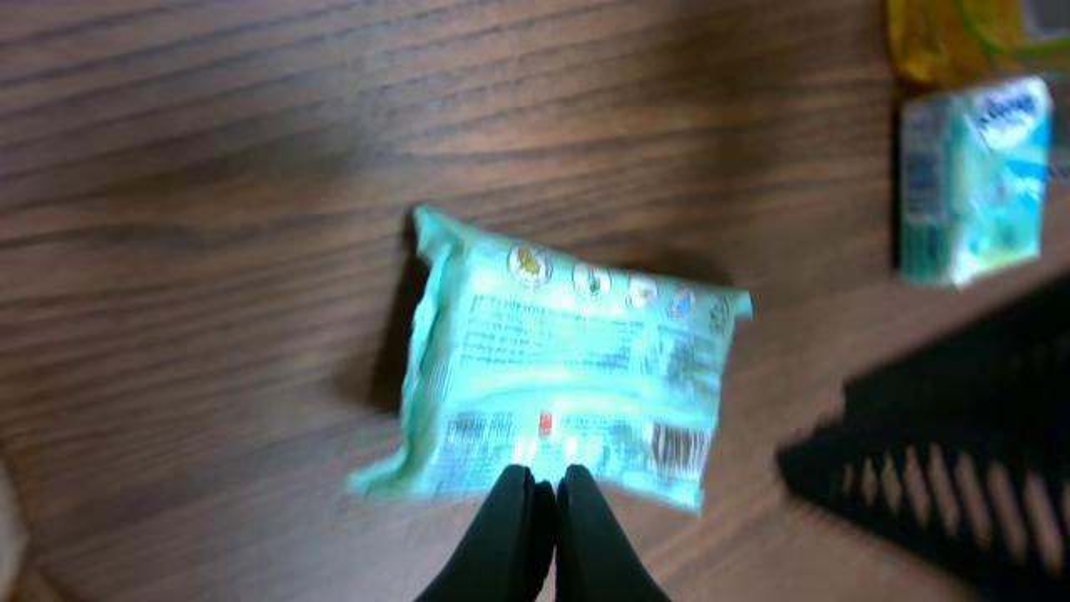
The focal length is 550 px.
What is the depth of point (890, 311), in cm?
24.4
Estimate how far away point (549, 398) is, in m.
0.151
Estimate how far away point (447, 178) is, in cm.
15.6
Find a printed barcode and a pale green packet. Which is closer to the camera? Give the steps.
Printed barcode: at (677, 443), depth ≈ 17.4 cm
Pale green packet: at (570, 350), depth ≈ 15.1 cm
Depths: 15.1 < 17.4
Answer: pale green packet
